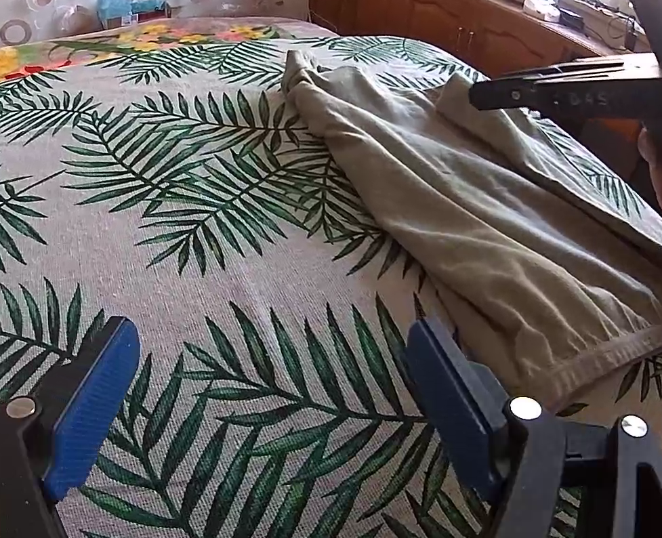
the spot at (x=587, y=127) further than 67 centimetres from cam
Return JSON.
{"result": true}
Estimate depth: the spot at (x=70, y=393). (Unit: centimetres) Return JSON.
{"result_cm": 7.1}
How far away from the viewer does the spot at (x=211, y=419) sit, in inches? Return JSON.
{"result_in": 5.2}
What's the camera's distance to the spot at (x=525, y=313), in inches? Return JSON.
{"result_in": 6.3}
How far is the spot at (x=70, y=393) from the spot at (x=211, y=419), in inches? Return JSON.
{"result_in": 2.7}
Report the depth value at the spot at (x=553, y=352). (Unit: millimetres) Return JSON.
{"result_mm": 150}
